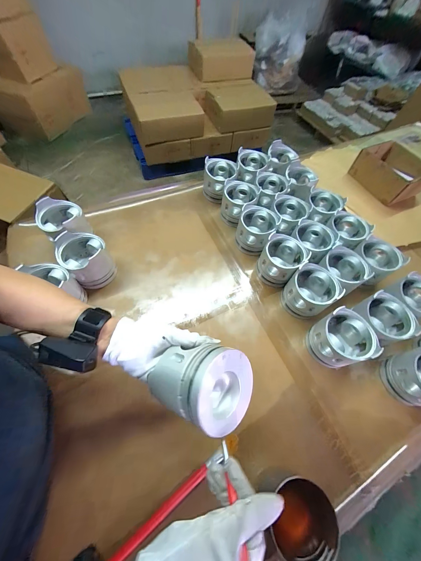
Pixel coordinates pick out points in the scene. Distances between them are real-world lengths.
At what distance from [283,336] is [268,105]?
187.6cm

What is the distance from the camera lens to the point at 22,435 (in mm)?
238

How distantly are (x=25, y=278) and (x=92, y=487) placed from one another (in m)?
0.370

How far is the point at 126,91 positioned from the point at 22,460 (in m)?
2.794

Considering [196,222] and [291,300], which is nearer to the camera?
[291,300]

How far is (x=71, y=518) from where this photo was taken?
1.164ft

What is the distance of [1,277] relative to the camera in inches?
11.87

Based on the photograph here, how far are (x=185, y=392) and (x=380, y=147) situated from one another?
1.001m

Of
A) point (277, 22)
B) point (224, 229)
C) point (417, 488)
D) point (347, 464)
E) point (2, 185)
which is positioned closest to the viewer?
point (347, 464)

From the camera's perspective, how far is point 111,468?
0.392 meters

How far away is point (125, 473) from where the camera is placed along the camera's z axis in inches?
15.29

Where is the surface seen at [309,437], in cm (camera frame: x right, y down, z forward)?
(19.1, 30.3, 42.3)

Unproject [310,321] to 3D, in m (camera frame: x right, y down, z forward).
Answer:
(0.253, 0.105, 0.556)

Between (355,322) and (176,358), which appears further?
(355,322)

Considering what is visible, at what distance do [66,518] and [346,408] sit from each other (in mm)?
542

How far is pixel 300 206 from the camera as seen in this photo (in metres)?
0.653

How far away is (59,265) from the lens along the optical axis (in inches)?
19.20

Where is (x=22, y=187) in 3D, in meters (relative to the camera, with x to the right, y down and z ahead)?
(-1.307, -0.650, 1.524)

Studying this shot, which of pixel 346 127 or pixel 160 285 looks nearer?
pixel 160 285

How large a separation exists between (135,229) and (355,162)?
0.793m

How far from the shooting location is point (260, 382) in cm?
47.0

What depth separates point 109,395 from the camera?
1.471 ft

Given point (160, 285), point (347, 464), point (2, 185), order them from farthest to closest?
point (2, 185) → point (160, 285) → point (347, 464)
